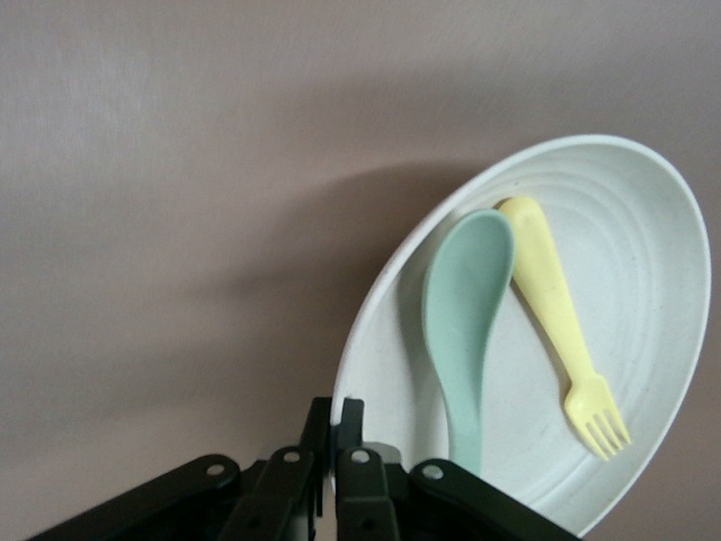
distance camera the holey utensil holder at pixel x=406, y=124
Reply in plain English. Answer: I don't see the holey utensil holder anywhere in the frame.
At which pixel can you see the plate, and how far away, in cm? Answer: x=632, y=281, 21.0 centimetres
